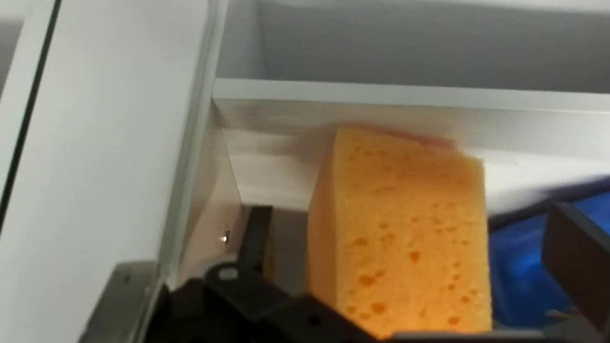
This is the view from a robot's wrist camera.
Out of pixel (216, 91) and pixel (34, 202), closest to the camera is pixel (34, 202).
Out of the cupboard @ (471, 43) and pixel (530, 259), closest to the camera is pixel (530, 259).
Out of pixel (145, 5) and pixel (232, 142), closest to the camera is pixel (145, 5).
Out of pixel (116, 63) and pixel (252, 134), closest to the camera is pixel (116, 63).
The direct distance between pixel (145, 5) and the cupboard @ (471, 43) works out to 8 inches.
Going straight from pixel (530, 259) to pixel (252, 134) covers 6 inches.
